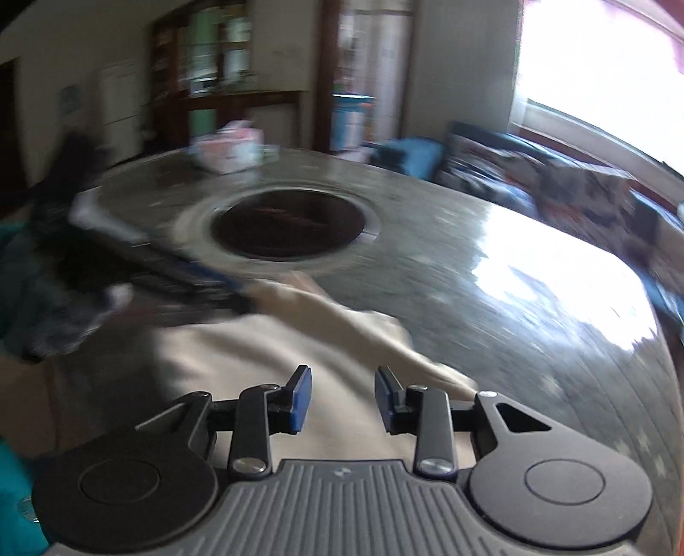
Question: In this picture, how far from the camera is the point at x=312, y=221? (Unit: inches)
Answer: Close to 17.3 in.

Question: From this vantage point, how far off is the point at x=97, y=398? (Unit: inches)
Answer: 7.3 in.

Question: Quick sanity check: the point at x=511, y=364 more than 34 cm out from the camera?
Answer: nope

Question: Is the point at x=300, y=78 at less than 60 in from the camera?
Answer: nope

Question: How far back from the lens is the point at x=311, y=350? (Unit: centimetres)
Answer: It's 23.6 cm away.

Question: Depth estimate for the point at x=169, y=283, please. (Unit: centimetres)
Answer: It's 18.4 cm away.

